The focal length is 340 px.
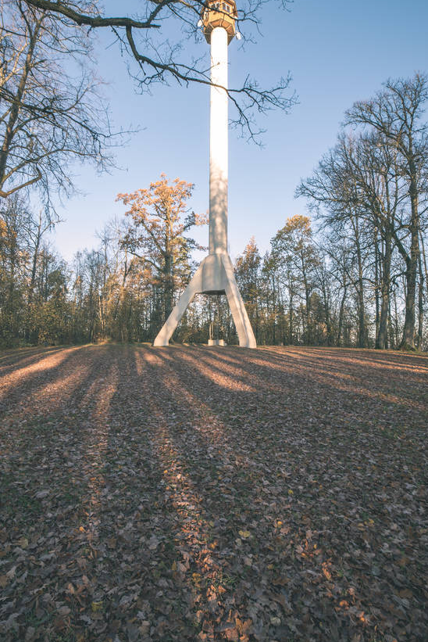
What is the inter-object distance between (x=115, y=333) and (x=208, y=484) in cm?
1760

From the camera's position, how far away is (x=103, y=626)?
2.18 meters

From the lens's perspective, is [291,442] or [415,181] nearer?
[291,442]

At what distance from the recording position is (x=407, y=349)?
52.3 feet

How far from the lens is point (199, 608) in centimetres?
232

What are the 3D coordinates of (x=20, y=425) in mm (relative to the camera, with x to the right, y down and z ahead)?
(-3037, 1618, 5456)

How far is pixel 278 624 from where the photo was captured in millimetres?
2211

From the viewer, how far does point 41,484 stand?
12.4 feet

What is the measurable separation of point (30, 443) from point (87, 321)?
18336 millimetres

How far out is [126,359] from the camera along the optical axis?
12592 mm

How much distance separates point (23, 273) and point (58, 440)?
10672 millimetres

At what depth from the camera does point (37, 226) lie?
47.5ft

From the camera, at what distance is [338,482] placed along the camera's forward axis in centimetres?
388

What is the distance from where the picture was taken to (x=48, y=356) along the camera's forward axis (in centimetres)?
1328

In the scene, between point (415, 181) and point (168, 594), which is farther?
point (415, 181)

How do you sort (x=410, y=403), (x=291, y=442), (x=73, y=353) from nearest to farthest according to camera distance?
(x=291, y=442) → (x=410, y=403) → (x=73, y=353)

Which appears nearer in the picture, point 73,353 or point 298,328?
point 73,353

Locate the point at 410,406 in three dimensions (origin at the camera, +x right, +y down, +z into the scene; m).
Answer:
(3.59, 1.54, 6.43)

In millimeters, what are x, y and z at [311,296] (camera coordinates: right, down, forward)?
(7716, -1985, 27446)

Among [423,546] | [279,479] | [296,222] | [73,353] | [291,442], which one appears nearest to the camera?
[423,546]

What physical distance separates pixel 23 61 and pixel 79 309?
1341 centimetres

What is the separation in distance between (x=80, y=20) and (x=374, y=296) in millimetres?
19510

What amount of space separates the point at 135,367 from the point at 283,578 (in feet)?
29.0
